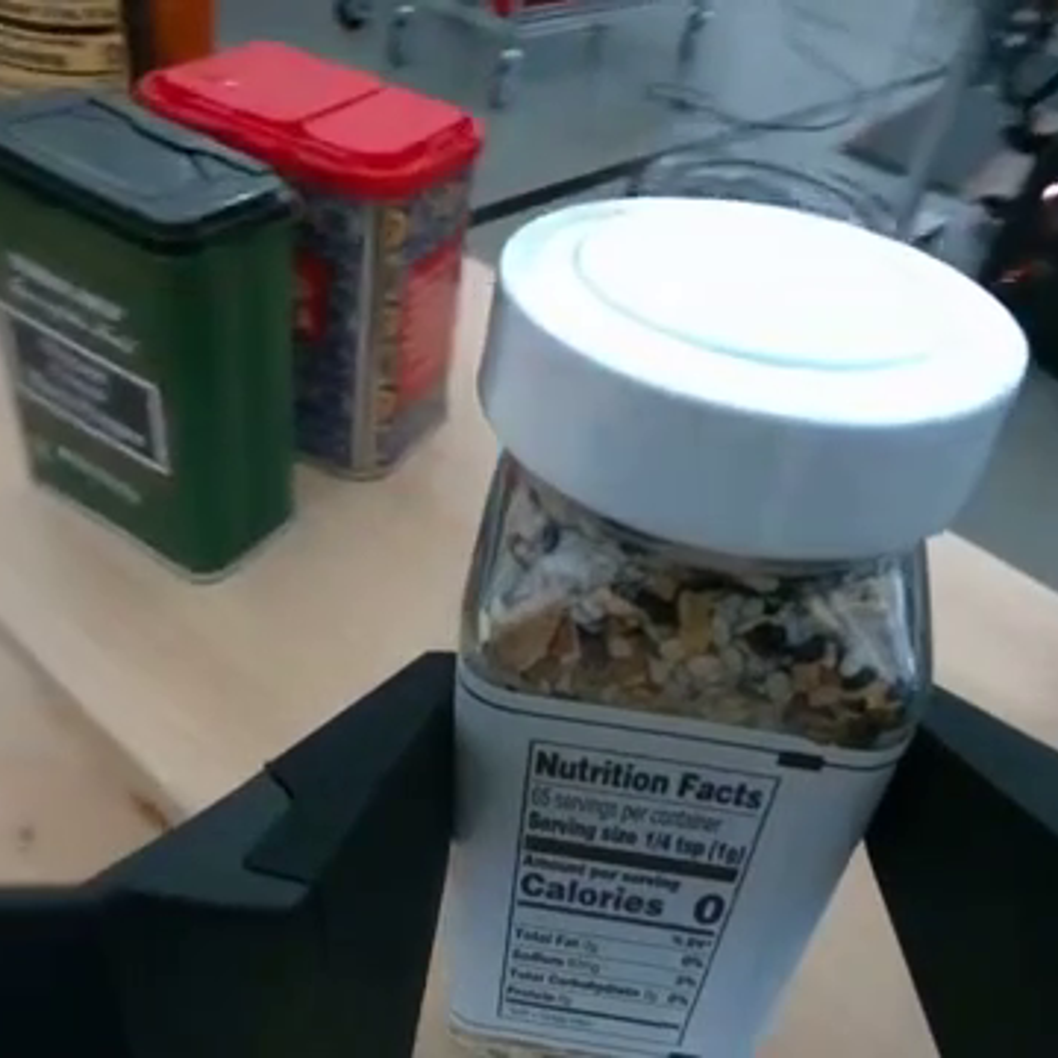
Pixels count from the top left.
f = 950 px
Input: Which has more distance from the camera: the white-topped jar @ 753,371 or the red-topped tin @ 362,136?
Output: red-topped tin
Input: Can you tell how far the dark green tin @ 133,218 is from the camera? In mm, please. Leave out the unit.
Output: 157
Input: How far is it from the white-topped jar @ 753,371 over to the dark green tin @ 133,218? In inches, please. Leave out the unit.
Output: 5.1
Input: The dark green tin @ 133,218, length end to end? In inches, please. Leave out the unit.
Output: 3.8
